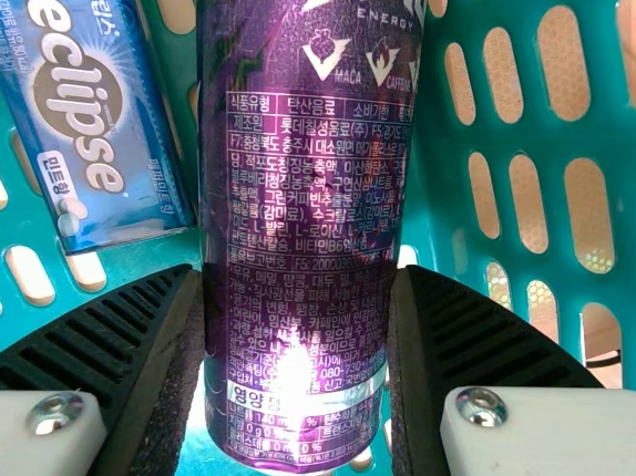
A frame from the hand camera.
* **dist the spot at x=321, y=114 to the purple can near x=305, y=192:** 1.6cm
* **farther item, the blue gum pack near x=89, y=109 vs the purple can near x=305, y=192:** the blue gum pack
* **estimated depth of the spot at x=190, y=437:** 17.3cm
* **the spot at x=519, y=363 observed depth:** 8.0cm
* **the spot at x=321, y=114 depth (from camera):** 8.8cm
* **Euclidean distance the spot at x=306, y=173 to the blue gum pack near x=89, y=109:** 6.9cm
